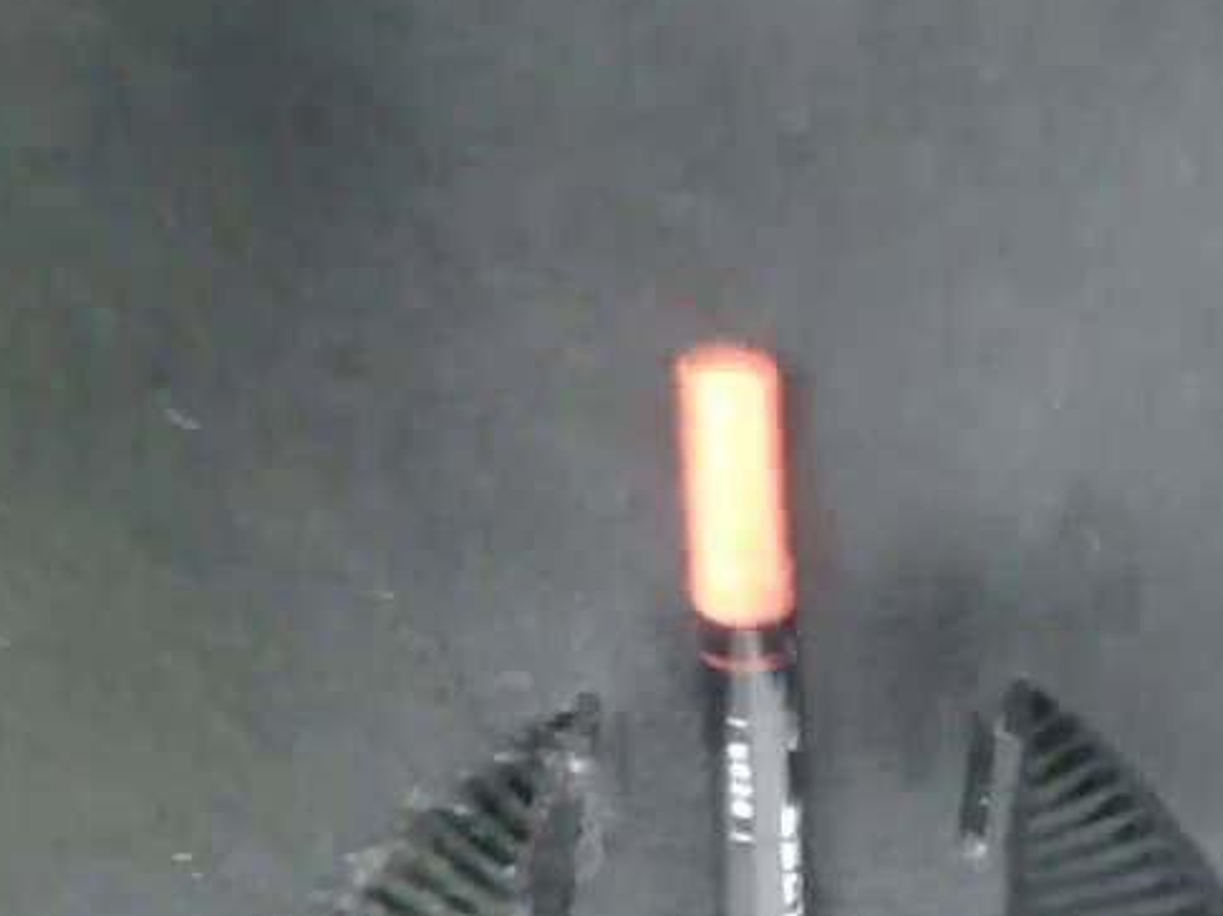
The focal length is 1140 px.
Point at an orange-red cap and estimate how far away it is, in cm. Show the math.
Position in the image: (745, 531)
Opposite edges: (725, 346), (743, 628)
Size in pixels = √((743 − 725)² + (628 − 346)²) = 283 px
Physical size ≈ 3.0 cm
Distance from the camera = focal length × physical size / size in pixels = 1140 × 3.0 / 283 = 12.1 cm
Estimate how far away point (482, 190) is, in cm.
11.3
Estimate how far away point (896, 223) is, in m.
0.113
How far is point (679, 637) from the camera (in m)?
0.133
